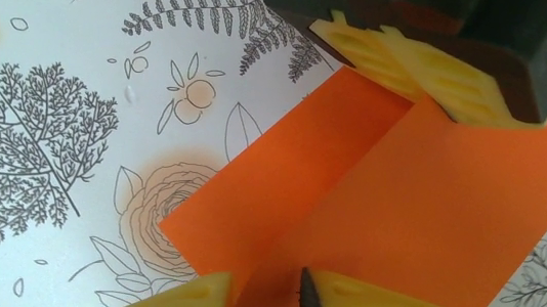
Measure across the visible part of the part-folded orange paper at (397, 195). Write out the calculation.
Real span ~ 8.3 cm
Opposite edges: (312, 94), (489, 302)
Span in pixels = sqrt((489 - 312)**2 + (302 - 94)**2) = 273 px
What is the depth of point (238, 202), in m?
0.133
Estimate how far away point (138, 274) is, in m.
0.131
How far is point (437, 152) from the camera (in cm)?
10.4
